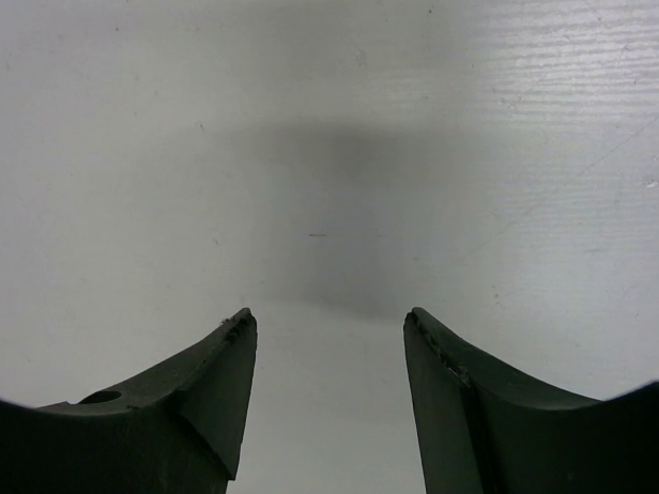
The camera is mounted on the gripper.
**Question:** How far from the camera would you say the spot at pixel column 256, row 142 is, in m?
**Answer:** Approximately 0.208 meters.

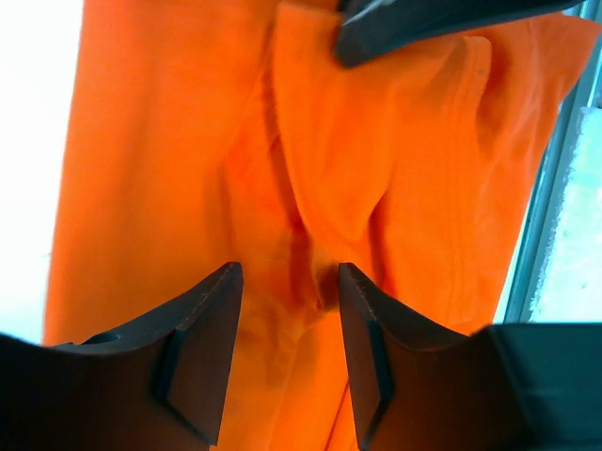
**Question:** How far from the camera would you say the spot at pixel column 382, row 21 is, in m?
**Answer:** Approximately 0.120 meters.

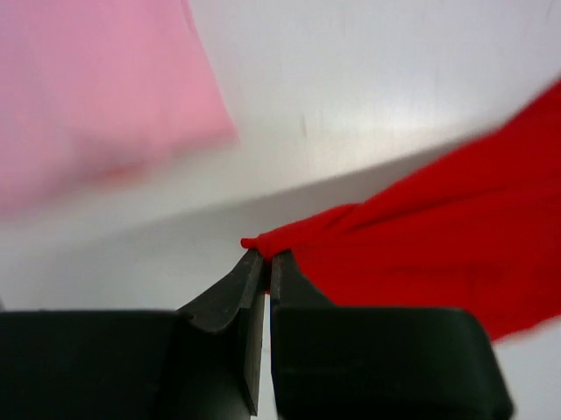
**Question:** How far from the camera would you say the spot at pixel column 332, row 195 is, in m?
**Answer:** Approximately 0.316 meters.

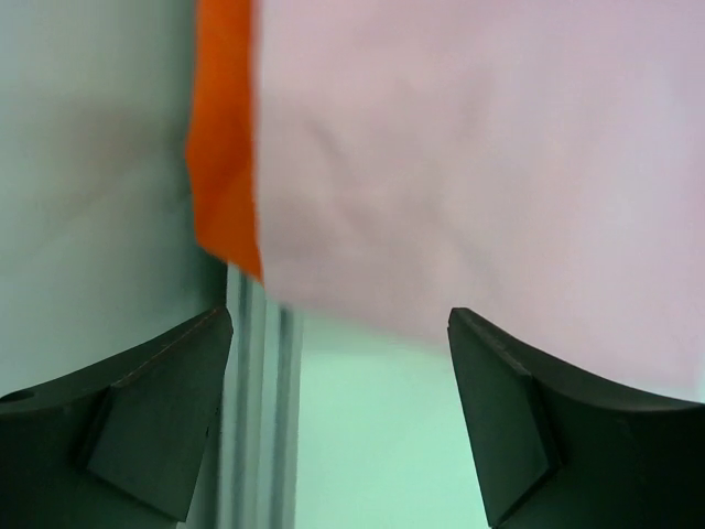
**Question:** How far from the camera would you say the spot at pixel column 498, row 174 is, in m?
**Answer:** Approximately 0.234 meters.

